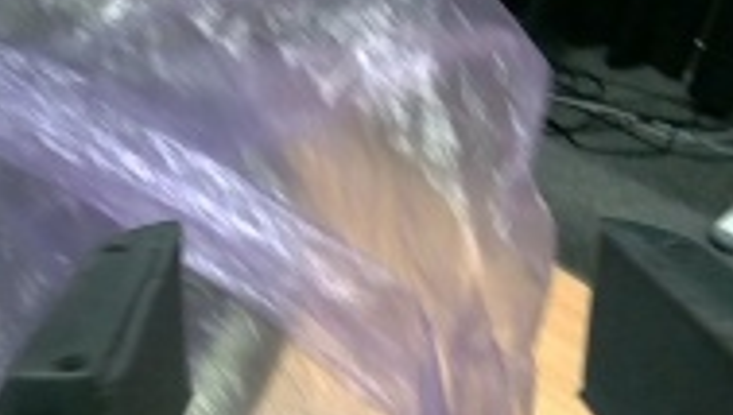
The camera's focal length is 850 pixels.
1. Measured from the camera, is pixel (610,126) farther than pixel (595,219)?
yes
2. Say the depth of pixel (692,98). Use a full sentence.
Pixel (692,98) is at a depth of 2.06 m.
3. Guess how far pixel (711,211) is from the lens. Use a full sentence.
The camera sees pixel (711,211) at a depth of 1.71 m.
